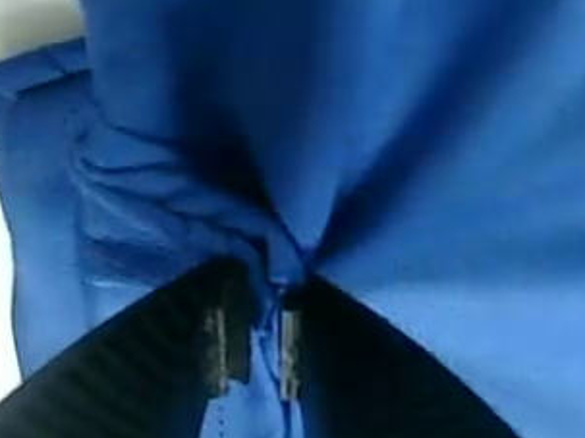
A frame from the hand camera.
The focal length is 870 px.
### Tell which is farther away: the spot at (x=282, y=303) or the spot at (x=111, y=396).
The spot at (x=282, y=303).

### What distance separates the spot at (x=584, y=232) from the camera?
About 126 mm.

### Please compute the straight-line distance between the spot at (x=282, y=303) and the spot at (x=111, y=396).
About 33 mm.

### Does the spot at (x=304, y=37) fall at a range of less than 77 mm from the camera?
No.

